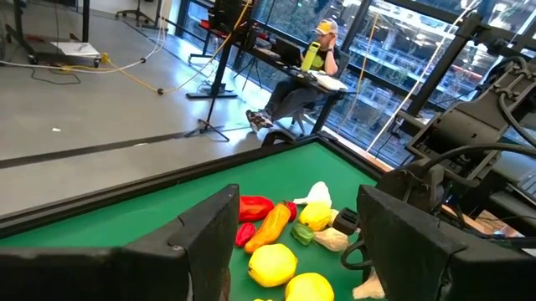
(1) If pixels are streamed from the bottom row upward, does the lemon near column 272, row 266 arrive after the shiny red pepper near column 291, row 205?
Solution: no
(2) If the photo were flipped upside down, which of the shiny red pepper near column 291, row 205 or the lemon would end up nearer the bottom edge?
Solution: the shiny red pepper
